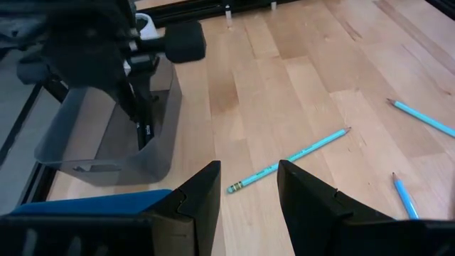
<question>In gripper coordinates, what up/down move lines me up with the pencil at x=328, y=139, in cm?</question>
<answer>6.2 down</answer>
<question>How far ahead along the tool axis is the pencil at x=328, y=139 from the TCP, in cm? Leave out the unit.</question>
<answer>19.0</answer>
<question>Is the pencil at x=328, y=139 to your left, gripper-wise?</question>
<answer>No.</answer>
